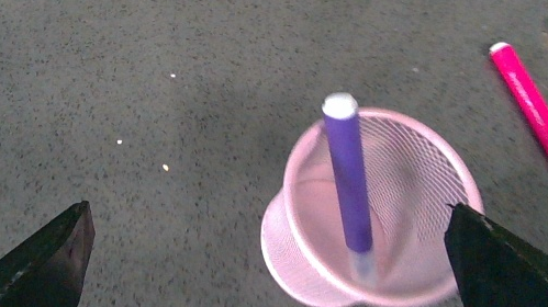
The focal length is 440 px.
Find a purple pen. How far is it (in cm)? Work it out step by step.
Pixel: (339, 109)
Opposite edges: (338, 190), (366, 186)
Span in pixels = √((366 - 338)² + (190 - 186)²) = 28 px
Real span ≈ 1.3 cm
Distance = focal length · real span / span in pixels = 440 · 1.3 / 28 = 20.4 cm
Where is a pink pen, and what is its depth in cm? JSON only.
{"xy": [547, 128], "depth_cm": 32.4}
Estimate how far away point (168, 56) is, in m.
0.337
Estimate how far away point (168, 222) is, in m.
0.276
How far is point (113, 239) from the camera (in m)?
0.268
